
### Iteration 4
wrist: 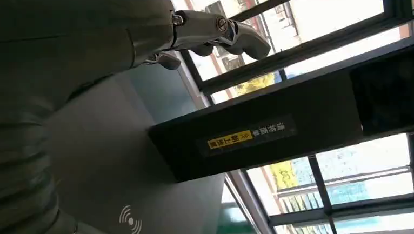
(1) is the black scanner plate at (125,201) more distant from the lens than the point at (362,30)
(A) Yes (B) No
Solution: (B)
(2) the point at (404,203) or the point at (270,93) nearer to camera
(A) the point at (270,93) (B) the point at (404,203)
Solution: (A)
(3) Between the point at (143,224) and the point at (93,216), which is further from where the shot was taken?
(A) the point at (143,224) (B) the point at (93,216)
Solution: (A)
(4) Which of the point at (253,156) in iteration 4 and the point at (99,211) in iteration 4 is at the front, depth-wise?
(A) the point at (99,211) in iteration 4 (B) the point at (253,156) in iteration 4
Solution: (A)

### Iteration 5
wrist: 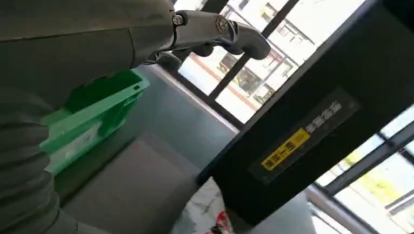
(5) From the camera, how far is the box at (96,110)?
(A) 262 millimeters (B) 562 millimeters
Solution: (A)
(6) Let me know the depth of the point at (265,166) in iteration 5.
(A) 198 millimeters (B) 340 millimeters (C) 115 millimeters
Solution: (B)
